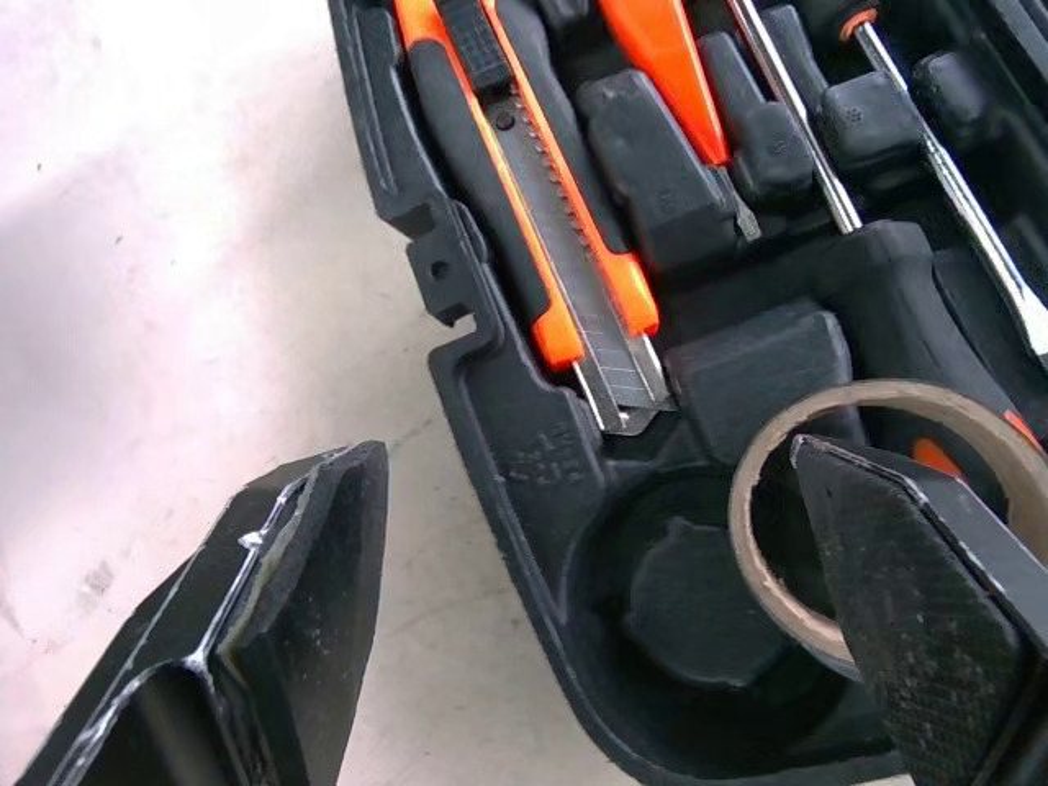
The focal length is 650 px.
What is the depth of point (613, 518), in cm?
14.1
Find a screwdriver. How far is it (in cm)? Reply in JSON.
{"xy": [652, 28], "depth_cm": 15.9}
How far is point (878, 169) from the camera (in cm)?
14.5
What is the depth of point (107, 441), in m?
0.196
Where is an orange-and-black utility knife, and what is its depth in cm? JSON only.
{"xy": [500, 115], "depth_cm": 16.0}
